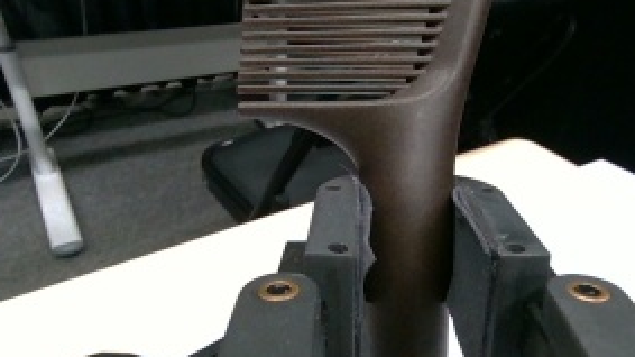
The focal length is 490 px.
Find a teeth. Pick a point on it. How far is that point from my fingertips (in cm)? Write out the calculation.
Where the fingertips would meet: pixel (416, 226), depth ≈ 11.2 cm
Teeth: pixel (344, 5), depth ≈ 9.2 cm
Ahead = object depth - fingertip depth = 9.2 - 11.2 = -2.0 cm
Right of the fingertips ≈ -1.5 cm
Down from the fingertips ≈ -4.2 cm
Straight-line distance = √(ahead² + right² + down²) = √((-2.0)² + (-1.5)² + (-4.2)²) = 4.9 cm
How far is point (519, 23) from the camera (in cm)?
55.6
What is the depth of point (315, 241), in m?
0.081
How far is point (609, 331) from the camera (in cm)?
6.5
